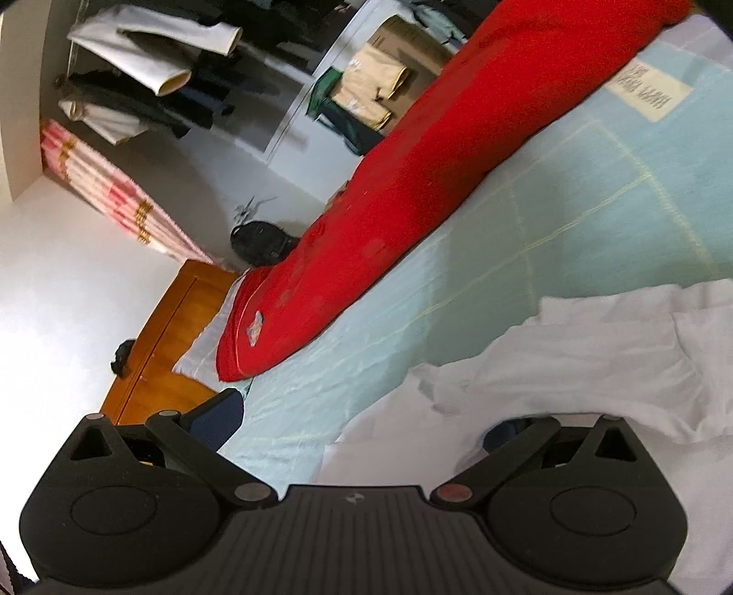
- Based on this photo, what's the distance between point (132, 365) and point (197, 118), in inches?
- 52.7 inches.
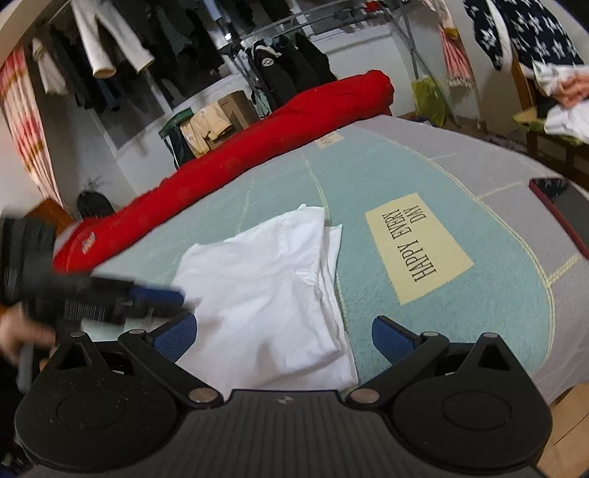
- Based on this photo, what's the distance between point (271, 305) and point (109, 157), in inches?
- 111.8 inches.
